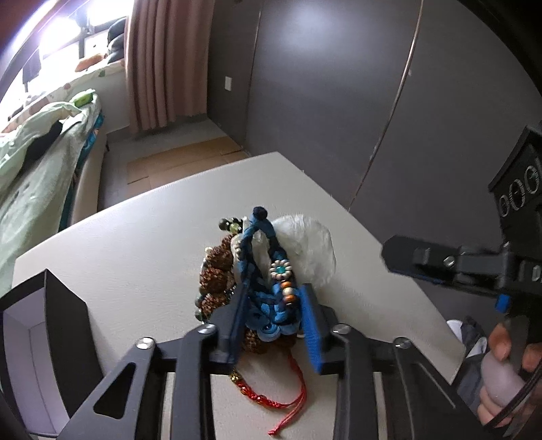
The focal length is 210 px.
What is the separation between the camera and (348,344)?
0.065 meters

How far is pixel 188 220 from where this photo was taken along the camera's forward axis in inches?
7.47

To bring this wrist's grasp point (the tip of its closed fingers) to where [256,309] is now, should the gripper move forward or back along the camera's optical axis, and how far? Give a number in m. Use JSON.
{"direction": "back", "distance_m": 0.020}

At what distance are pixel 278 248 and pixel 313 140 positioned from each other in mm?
632

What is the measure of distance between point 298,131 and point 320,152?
0.131 metres

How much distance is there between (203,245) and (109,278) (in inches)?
3.71

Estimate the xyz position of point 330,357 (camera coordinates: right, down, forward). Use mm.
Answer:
(20, 43, 62)

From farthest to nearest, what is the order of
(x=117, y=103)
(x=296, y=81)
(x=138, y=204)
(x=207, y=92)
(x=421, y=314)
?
(x=207, y=92), (x=117, y=103), (x=296, y=81), (x=138, y=204), (x=421, y=314)

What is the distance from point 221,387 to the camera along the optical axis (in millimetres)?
107

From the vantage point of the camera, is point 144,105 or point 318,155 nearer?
point 318,155

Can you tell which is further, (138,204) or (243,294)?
(138,204)

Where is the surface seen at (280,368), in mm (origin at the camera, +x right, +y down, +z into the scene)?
(6, 89, 119)

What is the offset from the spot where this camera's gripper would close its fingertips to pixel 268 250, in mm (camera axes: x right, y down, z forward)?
(-2, -25, 5)

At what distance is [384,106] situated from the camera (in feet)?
1.285

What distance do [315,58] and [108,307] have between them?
0.761 m

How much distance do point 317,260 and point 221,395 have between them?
0.367 feet

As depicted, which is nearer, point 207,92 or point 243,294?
point 243,294

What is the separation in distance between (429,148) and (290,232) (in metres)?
0.446

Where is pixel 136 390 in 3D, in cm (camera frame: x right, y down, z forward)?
(-4.1, 4.7, 3.9)

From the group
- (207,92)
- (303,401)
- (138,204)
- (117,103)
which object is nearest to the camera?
(303,401)

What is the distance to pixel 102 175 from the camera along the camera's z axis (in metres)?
0.865

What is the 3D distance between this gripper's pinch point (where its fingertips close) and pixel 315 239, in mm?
44

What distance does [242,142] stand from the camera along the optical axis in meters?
1.088

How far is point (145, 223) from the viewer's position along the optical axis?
18.1 centimetres

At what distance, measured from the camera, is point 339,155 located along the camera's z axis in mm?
587

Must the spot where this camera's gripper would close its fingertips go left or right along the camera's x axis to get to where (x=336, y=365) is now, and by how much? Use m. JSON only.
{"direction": "right", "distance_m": 0.023}

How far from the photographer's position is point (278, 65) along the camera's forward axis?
60.8 cm
